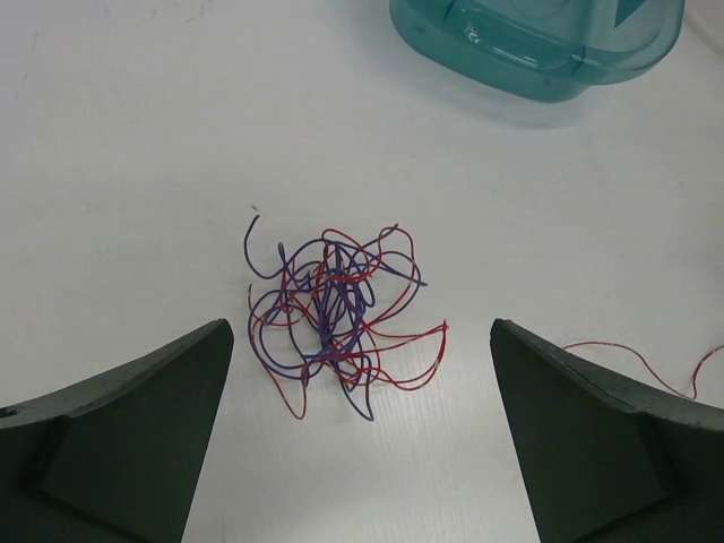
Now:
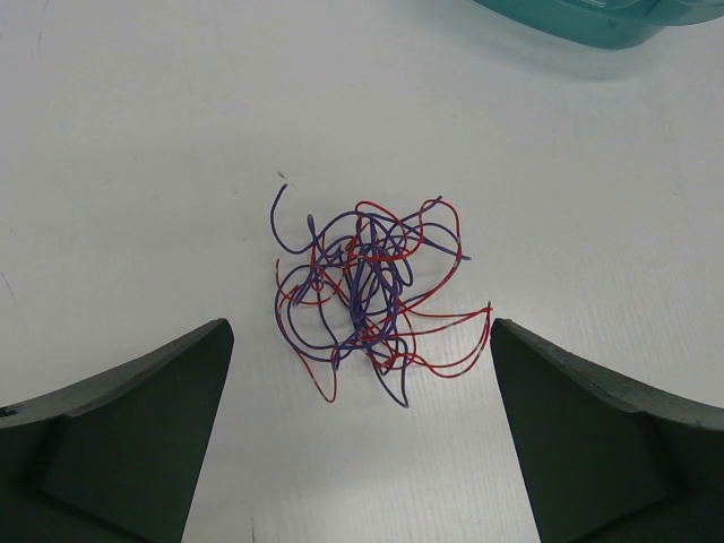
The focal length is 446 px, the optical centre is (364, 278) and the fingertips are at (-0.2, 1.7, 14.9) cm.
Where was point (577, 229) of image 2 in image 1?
[522, 256]
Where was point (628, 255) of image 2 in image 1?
[569, 280]
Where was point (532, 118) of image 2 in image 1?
[480, 159]
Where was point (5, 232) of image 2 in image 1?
out of view
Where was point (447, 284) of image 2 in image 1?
[406, 305]
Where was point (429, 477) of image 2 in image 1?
[395, 492]
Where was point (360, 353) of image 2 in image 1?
[328, 371]
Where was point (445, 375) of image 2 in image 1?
[407, 388]
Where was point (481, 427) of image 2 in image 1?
[442, 439]
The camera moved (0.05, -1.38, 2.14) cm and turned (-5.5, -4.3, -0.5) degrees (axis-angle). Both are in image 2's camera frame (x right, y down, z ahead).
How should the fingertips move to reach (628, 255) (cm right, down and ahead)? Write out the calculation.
Same point in image 1: (569, 280)
Lens distortion: small, but the point shifts too little to triangulate reliably
Depth ≈ 31.9 cm
Right of the camera ≈ 19.1 cm
Down from the camera ≈ -1.7 cm
Offset = (right, down, depth) - fingertips = (19.1, -1.7, 31.9) - (-0.2, 1.7, 14.9) = (19.3, -3.4, 17.0) cm
Between the fingers? no
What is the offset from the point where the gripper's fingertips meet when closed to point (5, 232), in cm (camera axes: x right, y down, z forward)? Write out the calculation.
Same point in image 1: out of view, so can't triangulate
Depth ≈ 28.0 cm
Right of the camera ≈ -23.0 cm
Down from the camera ≈ -2.9 cm
Offset = (right, down, depth) - fingertips = (-23.0, -2.9, 28.0) - (-0.2, 1.7, 14.9) = (-22.8, -4.6, 13.1) cm
Between the fingers? no
